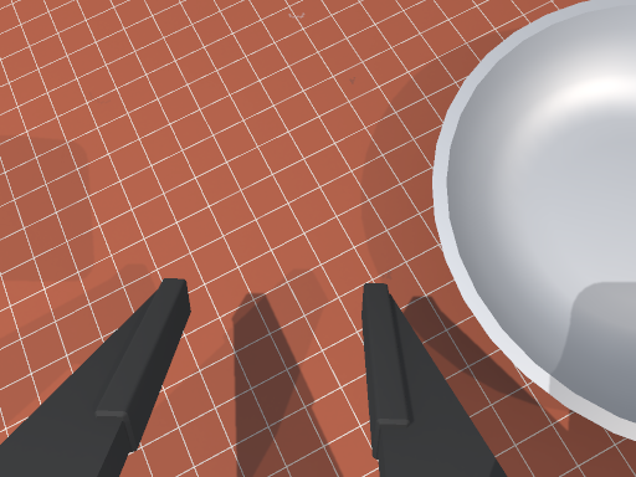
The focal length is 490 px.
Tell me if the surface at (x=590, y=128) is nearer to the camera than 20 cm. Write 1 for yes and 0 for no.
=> 1
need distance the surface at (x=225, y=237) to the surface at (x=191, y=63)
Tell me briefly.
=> Straight line: 5.4 cm.
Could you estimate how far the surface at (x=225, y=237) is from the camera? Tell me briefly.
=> It's roughly 12.5 cm from the lens.
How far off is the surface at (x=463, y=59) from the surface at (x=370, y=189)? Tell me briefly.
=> The distance is about 4.6 cm.
